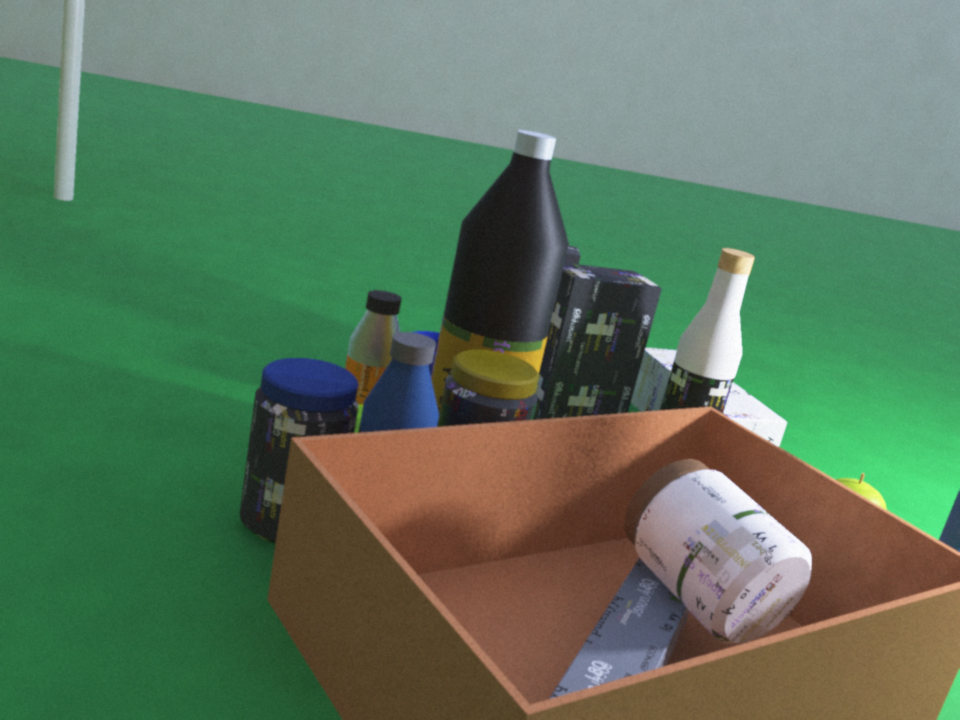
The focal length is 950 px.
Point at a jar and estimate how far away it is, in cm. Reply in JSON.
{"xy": [717, 550], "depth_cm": 61.1}
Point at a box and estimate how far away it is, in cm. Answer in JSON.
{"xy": [595, 342], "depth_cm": 95.3}
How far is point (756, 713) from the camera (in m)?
0.50
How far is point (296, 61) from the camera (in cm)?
306.3
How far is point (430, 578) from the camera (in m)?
0.69
